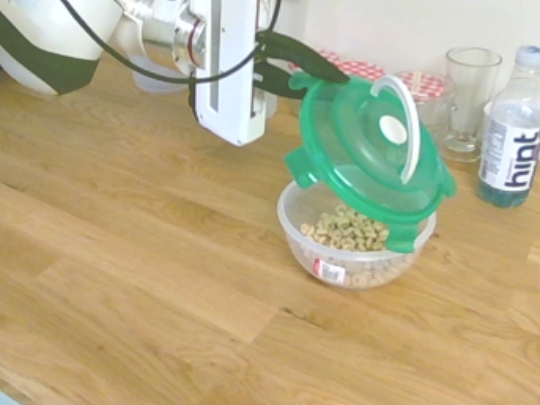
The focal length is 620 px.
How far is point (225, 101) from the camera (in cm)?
65.5
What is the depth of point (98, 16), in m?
0.606
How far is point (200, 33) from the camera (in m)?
0.636
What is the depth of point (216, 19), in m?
0.624
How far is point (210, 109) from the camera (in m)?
0.675
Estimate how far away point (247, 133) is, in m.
0.663
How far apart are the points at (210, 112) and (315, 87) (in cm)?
14.3
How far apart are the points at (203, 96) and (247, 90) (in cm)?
6.1
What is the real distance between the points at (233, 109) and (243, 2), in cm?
11.6
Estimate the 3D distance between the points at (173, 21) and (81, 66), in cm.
10.2
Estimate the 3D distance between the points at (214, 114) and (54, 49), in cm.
17.6
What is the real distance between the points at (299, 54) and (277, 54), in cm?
2.3
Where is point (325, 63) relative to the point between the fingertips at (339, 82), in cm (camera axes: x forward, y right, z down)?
0.2, -1.3, -1.8
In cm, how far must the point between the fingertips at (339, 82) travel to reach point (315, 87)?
2.3
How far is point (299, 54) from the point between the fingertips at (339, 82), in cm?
4.7
